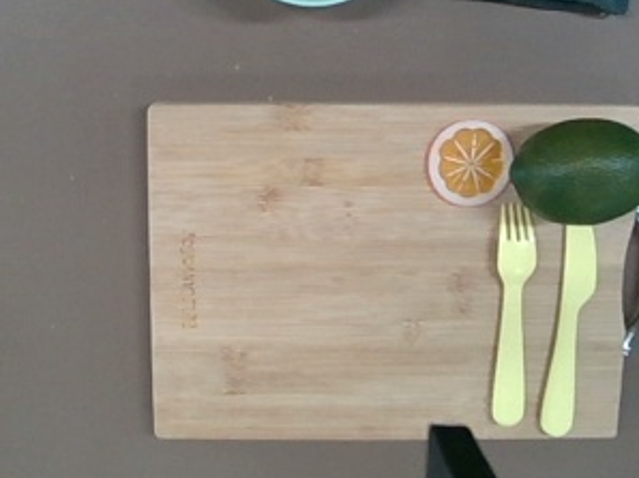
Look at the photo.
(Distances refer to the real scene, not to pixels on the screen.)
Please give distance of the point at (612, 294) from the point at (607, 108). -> 0.128 m
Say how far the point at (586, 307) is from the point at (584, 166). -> 0.126 m
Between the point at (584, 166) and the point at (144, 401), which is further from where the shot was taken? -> the point at (144, 401)
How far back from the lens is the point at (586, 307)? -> 0.594 m
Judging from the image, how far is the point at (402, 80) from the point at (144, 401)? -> 0.292 m
